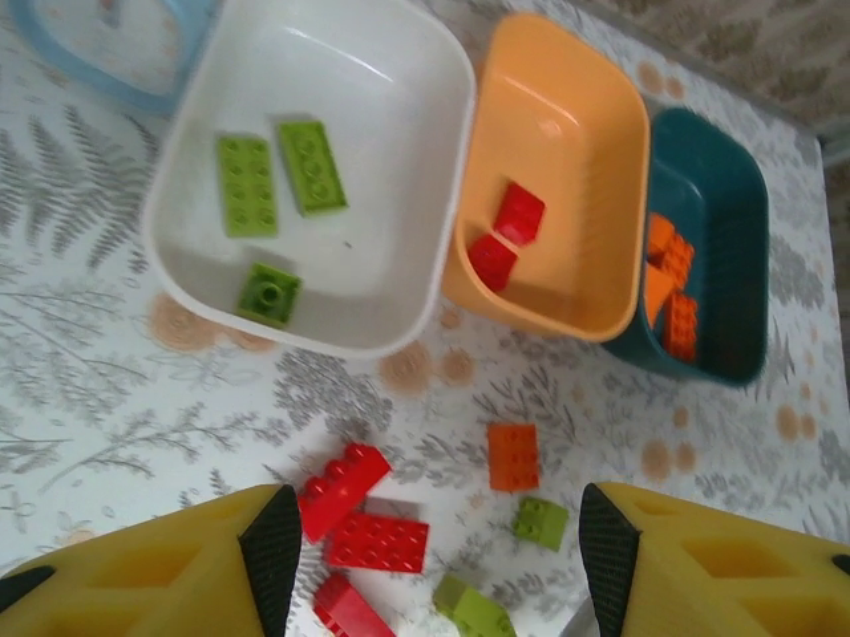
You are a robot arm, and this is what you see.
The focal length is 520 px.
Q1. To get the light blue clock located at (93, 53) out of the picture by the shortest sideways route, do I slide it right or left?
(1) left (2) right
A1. 1

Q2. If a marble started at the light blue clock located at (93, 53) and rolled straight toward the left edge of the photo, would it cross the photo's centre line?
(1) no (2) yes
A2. 1

